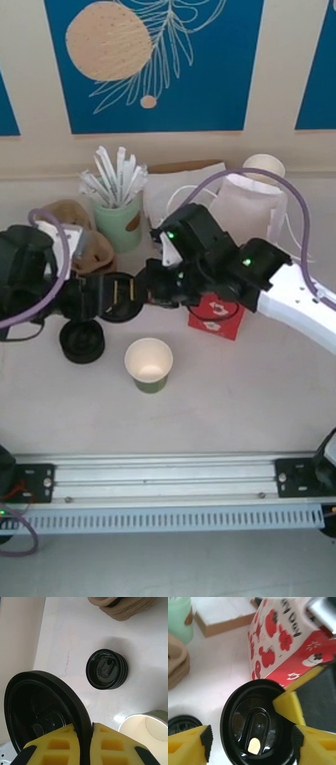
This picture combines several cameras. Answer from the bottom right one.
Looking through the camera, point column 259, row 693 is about 15.2 cm away.
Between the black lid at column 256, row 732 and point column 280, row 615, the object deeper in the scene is point column 280, row 615.
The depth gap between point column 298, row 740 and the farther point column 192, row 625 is 29.5 cm.
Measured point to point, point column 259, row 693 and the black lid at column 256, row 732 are 4.1 cm apart.
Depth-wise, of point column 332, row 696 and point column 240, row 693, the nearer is point column 332, row 696.
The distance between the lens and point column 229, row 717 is 12.6 cm.
